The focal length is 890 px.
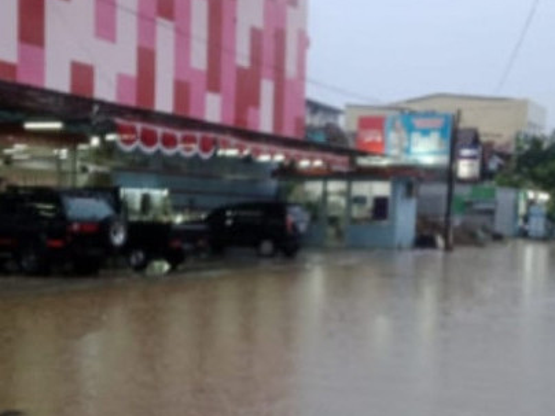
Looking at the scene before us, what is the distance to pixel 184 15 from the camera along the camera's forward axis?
25.7 meters

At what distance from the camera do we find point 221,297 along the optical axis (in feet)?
49.8

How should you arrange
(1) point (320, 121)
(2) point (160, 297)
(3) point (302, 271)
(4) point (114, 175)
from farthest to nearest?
(1) point (320, 121), (4) point (114, 175), (3) point (302, 271), (2) point (160, 297)

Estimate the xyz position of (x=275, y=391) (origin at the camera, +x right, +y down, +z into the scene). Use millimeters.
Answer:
(-18, 1597, 7653)

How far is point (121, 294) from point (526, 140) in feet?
185

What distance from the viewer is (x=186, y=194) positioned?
29987mm

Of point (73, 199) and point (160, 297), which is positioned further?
point (73, 199)

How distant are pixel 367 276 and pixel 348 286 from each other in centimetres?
288

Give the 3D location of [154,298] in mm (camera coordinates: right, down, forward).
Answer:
(-2033, 1498, 14613)

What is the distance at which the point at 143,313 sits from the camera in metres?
12.6

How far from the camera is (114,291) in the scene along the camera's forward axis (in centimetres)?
1544

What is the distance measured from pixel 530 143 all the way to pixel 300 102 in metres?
38.4

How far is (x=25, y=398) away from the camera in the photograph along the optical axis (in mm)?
7078

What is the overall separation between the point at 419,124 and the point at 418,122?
0.43 feet

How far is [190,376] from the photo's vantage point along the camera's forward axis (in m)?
8.18

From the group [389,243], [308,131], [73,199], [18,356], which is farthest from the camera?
[308,131]

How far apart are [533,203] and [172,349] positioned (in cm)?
5320

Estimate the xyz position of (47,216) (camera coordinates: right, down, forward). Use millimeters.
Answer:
(-4521, 162, 17399)

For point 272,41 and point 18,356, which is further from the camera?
point 272,41

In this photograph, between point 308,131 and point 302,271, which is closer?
point 302,271

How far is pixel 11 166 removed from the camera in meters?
23.0

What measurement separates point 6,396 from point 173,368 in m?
1.83

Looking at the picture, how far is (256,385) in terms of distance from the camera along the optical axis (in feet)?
26.0
